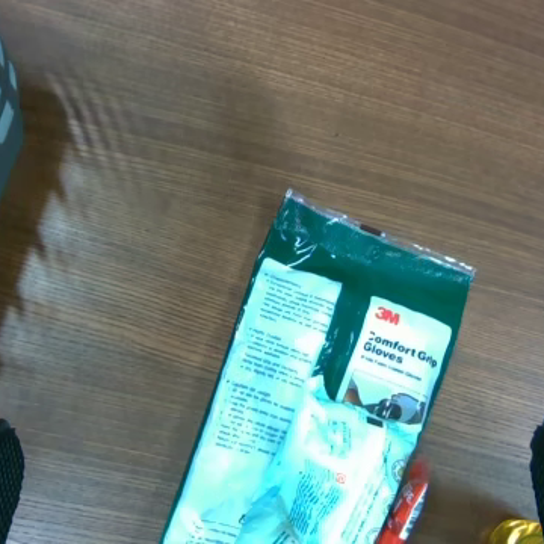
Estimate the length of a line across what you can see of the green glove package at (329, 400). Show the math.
Physical span ≈ 12.4 cm
Endpoints: (224, 365), (419, 431)
Apparent span = √((419 - 224)² + (431 - 365)²) = 206 px
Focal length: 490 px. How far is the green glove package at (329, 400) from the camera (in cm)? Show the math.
Distance = focal length · physical span / apparent span = 490 · 12.4 / 206 = 29.5 cm
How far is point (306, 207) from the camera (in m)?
0.317
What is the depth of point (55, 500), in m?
0.281
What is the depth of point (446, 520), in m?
0.310
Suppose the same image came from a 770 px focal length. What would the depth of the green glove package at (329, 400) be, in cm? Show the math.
Distance = focal length · physical span / apparent span = 770 · 12.4 / 206 = 46.3 cm
